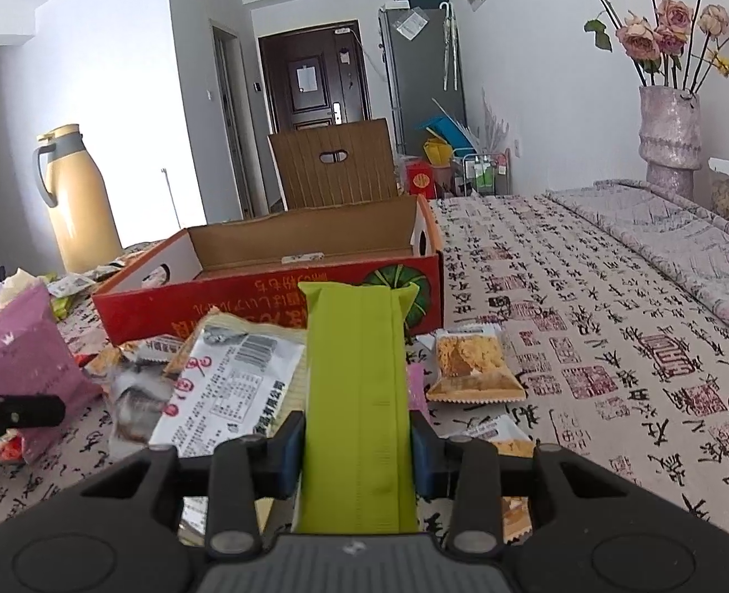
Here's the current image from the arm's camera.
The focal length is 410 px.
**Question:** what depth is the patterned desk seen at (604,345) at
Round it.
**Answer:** 1 ft

